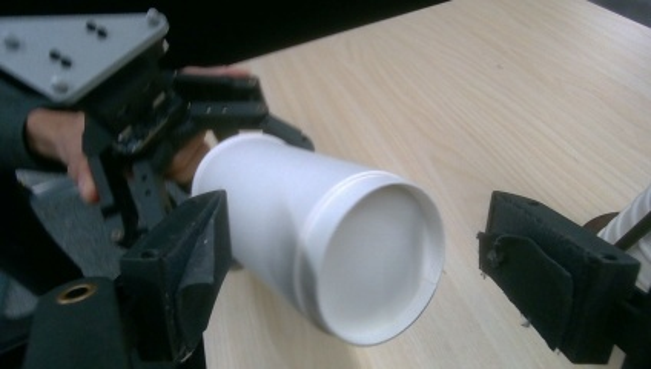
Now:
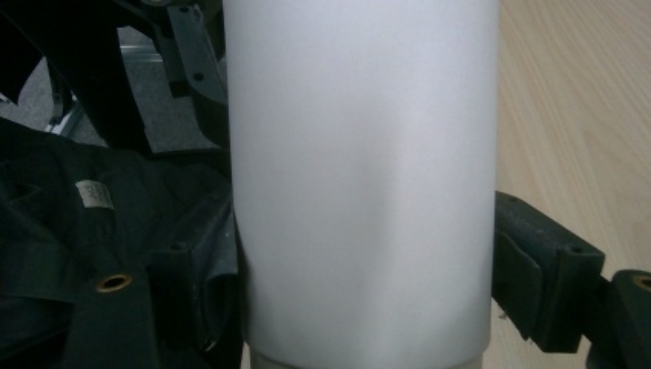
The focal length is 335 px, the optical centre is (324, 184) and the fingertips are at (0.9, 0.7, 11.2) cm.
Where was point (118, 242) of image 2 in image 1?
out of view
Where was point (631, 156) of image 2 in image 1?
[467, 165]
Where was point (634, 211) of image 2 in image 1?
[479, 207]
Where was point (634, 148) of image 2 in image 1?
[468, 158]
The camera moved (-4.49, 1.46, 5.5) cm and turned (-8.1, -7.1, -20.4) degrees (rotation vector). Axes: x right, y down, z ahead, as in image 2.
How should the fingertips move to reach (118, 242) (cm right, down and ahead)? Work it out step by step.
Same point in image 1: out of view, so can't triangulate
Estimated depth ≈ 29.3 cm
Right of the camera ≈ -18.2 cm
Down from the camera ≈ 5.1 cm
Offset = (right, down, depth) - fingertips = (-18.2, 5.1, 29.3) - (0.9, 0.7, 11.2) = (-19.1, 4.4, 18.1) cm
Between the fingers? no
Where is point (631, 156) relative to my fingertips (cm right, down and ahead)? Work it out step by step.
Same point in image 1: (467, 165)
Lens distortion: small
With the camera's turn undone = (467, 165) rotated by (8.1, 7.1, 20.4) degrees = (526, 178)
Parallax in x = 526 - 631 = -105 px
Pixels from centre = 526 - 324 = 202 px
Depth = (focal length * move right - pixels from centre * move ahead) / parallax = (335 * (-4.49) - 202 * 5.5) / (-105) = (-1504.15 - 1111) / (-105) = -2615.15 / (-105) = 24.9 cm
Right of the camera ≈ 23.1 cm
Down from the camera ≈ -2.1 cm
Offset = (right, down, depth) - fingertips = (23.1, -2.1, 24.9) - (0.9, 0.7, 11.2) = (22.2, -2.8, 13.7) cm
Between the fingers? no
